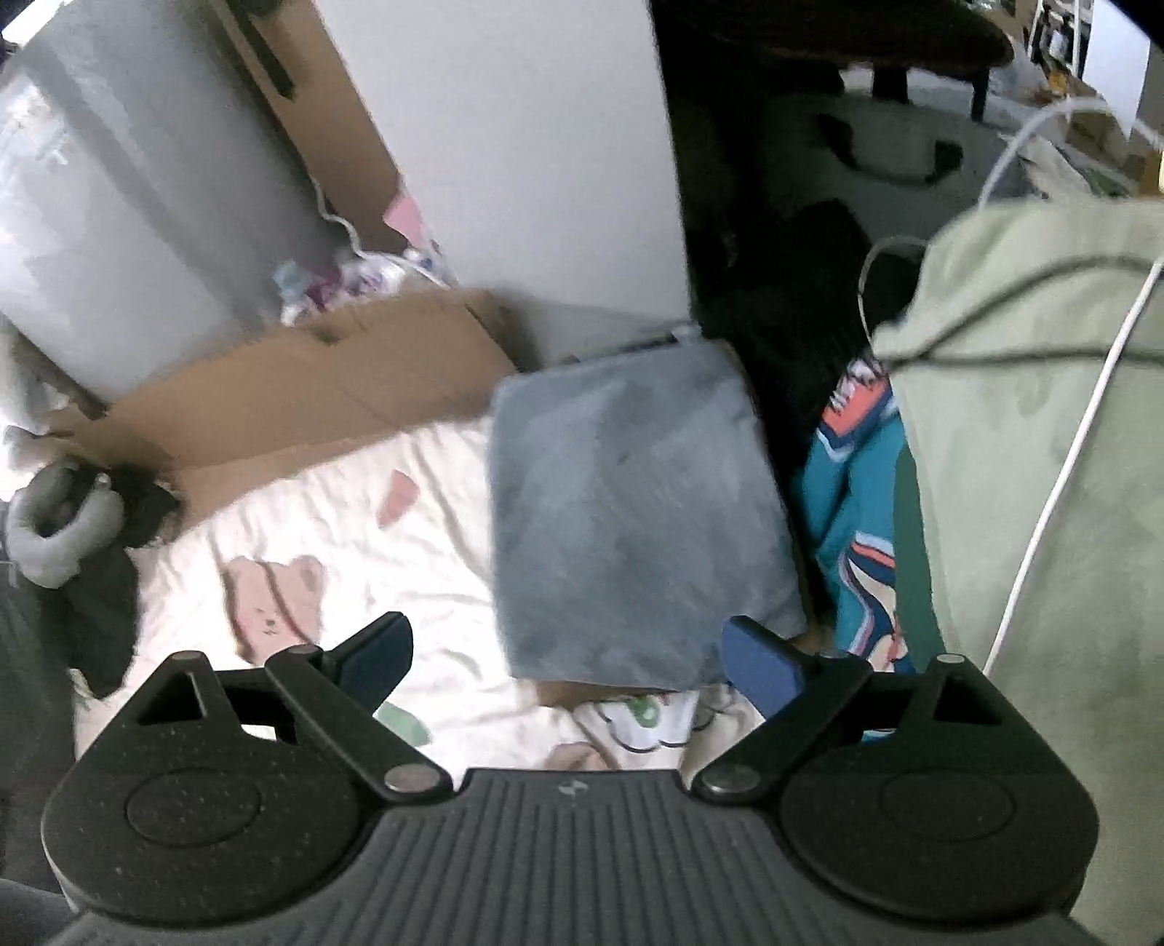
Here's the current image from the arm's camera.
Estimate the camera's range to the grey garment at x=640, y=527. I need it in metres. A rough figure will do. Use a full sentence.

In camera coordinates, the grey garment at x=640, y=527 has a depth of 0.46 metres.

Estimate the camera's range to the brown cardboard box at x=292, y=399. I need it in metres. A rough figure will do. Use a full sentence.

In camera coordinates, the brown cardboard box at x=292, y=399 has a depth of 0.67 metres.

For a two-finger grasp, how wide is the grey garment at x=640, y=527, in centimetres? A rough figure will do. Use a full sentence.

For the grey garment at x=640, y=527, the width is 26 centimetres.

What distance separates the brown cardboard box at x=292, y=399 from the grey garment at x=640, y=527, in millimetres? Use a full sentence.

In the real scene, the brown cardboard box at x=292, y=399 and the grey garment at x=640, y=527 are separated by 515 millimetres, point to point.

